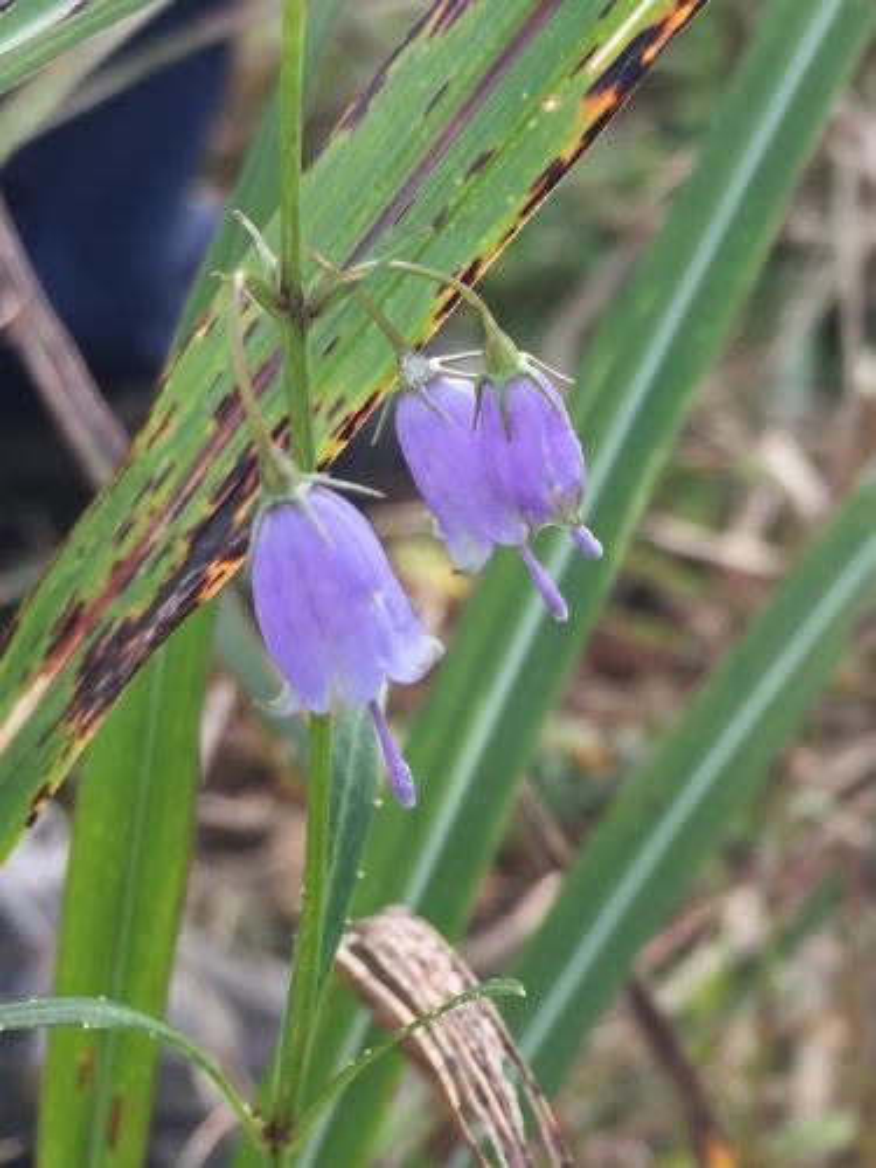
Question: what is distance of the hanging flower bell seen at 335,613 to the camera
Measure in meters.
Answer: 0.201

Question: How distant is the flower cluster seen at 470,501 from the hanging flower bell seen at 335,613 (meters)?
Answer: 0.013

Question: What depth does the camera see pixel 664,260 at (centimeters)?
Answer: 29.5

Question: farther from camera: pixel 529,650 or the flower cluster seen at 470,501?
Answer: pixel 529,650

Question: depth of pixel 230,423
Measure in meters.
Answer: 0.231

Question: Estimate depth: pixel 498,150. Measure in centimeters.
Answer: 22.8

